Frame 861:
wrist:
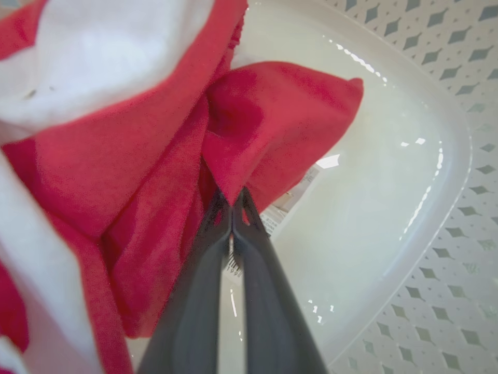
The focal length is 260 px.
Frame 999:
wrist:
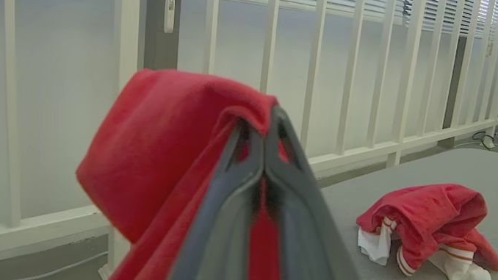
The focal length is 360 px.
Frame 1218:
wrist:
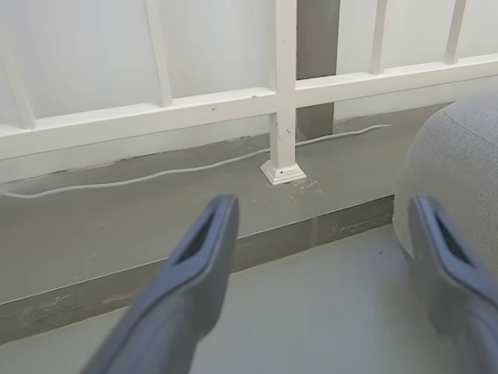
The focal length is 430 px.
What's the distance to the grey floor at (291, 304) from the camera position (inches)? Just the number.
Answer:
26.6
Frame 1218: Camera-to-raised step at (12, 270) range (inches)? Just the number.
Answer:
26.7
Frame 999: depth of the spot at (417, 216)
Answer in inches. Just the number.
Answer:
18.6
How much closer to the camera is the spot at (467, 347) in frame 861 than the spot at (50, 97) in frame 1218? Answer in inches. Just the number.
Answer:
30.5
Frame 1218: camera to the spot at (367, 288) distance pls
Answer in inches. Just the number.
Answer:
27.2
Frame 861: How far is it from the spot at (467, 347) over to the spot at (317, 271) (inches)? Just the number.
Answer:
2.7
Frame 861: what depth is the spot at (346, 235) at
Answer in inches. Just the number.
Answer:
6.0
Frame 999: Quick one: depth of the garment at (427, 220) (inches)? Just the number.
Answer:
18.4
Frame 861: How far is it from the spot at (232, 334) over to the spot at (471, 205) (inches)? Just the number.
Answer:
5.3
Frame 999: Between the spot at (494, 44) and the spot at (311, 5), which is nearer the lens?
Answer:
spot at (311, 5)
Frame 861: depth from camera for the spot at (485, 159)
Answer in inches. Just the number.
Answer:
4.7
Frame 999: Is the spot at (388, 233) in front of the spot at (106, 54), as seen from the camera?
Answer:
yes
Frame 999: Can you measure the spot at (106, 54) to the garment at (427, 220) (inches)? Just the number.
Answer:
32.1
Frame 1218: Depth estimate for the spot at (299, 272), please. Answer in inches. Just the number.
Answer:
28.8
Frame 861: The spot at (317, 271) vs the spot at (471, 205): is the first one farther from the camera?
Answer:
yes
